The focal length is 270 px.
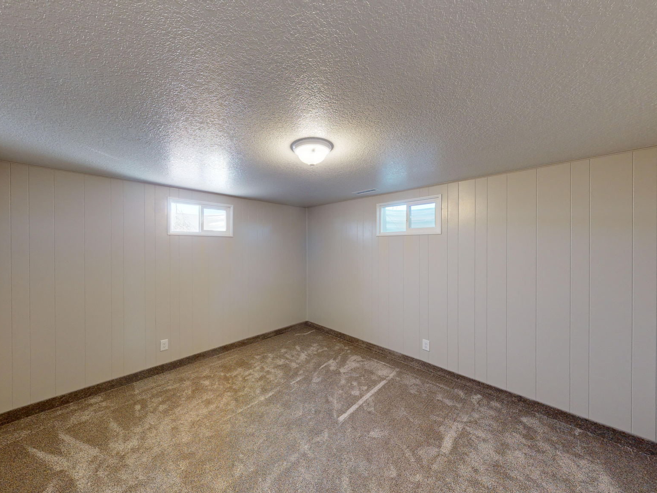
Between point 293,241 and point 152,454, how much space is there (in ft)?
10.8

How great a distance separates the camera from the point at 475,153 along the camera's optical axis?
7.33 ft

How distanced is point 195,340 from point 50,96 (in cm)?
288

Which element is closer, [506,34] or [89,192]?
[506,34]

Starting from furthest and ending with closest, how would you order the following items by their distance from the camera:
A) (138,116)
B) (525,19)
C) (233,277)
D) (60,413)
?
1. (233,277)
2. (60,413)
3. (138,116)
4. (525,19)

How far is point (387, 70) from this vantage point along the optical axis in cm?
114

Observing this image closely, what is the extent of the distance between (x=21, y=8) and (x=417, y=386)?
11.9ft

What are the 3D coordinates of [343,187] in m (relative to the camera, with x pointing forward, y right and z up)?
(3.30, 0.15, 0.73)

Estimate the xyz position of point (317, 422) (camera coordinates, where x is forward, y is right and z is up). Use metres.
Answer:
(2.24, -0.12, -1.48)

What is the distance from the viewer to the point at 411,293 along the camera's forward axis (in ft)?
11.5

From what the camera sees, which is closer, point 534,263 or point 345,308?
point 534,263

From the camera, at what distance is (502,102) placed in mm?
1445

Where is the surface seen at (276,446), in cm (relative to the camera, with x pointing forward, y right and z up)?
(194, -41, -149)

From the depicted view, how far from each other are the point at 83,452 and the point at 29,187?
2.20 m

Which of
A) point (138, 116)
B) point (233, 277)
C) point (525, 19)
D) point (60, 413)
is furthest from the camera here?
point (233, 277)

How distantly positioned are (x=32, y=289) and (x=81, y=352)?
2.41 ft

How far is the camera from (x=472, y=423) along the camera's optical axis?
7.74 feet

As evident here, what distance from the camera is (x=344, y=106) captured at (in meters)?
1.39

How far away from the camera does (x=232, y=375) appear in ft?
9.65

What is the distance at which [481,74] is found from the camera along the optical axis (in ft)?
3.92

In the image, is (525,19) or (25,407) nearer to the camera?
(525,19)

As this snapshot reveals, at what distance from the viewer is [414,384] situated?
9.68 ft

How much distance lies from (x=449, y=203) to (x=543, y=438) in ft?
7.22
